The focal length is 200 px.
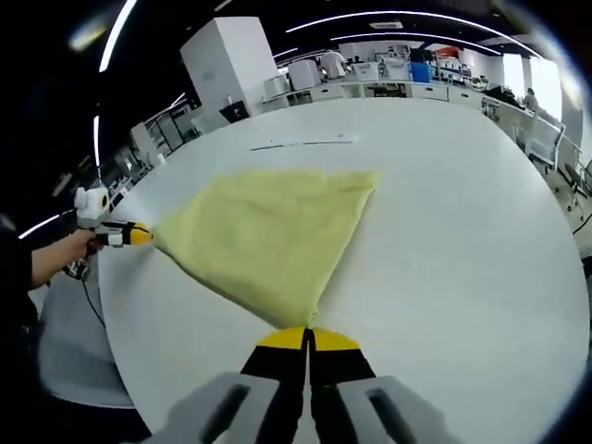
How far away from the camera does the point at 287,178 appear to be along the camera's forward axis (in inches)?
11.88

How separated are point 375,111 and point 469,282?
1.955 feet

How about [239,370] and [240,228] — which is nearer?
[239,370]

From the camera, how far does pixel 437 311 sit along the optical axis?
11.7cm

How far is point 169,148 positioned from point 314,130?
647.3cm

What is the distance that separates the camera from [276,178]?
0.312m

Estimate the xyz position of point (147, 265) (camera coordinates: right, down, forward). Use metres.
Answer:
(-0.282, 0.053, 0.260)

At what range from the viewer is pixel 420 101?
560 millimetres

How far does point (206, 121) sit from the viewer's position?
59.28 inches

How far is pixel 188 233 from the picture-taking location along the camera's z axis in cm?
27.4

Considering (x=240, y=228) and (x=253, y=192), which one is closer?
(x=240, y=228)

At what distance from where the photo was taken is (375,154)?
0.300 metres

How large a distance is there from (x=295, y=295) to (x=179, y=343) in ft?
0.458

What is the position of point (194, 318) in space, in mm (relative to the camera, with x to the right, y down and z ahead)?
(-117, 87, 168)

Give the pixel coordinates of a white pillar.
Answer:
(227, 64)

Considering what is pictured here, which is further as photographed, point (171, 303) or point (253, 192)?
point (253, 192)

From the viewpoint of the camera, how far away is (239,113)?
2165mm

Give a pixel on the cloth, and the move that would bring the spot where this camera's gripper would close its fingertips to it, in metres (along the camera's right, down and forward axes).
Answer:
(267, 231), offset (-0.055, -0.061, 0.095)

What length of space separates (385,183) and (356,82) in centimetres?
213.6
